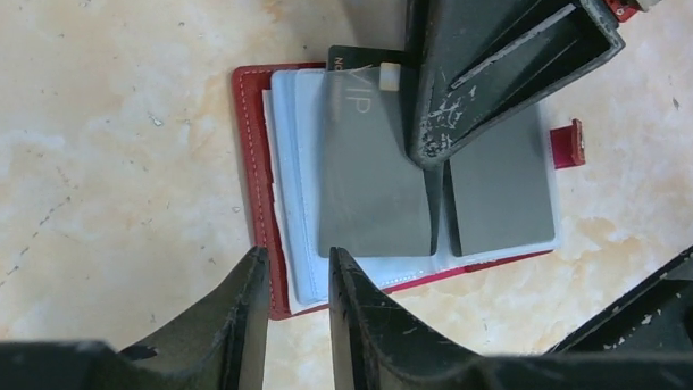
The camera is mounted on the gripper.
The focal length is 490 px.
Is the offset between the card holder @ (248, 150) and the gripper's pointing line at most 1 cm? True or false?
false
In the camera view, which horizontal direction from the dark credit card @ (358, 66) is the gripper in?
left
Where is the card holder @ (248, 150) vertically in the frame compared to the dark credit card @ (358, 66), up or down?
down
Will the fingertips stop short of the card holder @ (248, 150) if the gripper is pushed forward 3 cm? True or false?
true
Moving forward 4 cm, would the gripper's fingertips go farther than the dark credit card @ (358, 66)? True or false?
false
